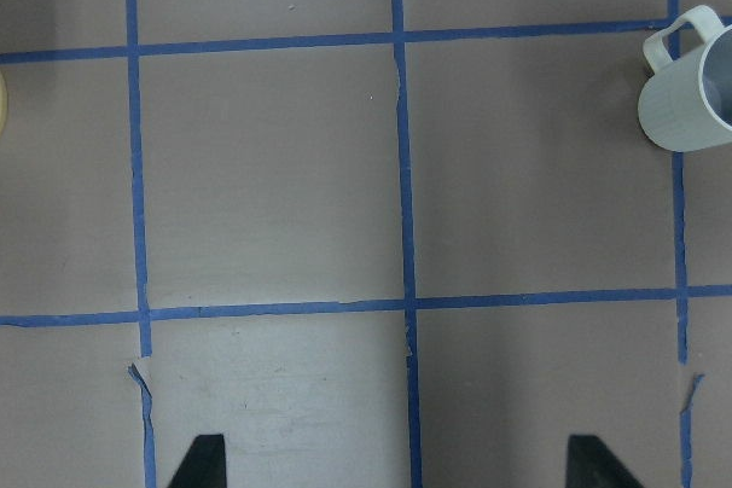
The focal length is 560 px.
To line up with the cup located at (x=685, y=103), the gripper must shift right.
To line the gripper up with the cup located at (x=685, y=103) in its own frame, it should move 23.8 cm to the right and 13.5 cm up.
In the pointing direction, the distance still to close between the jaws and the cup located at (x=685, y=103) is 27.8 cm.
